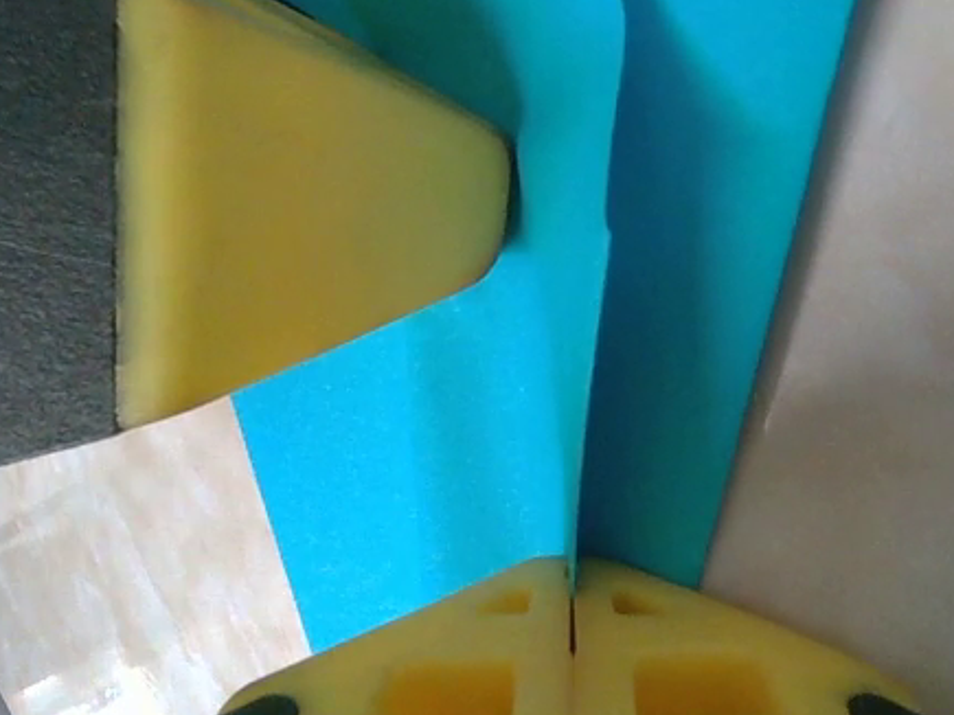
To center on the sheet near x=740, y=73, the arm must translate right.
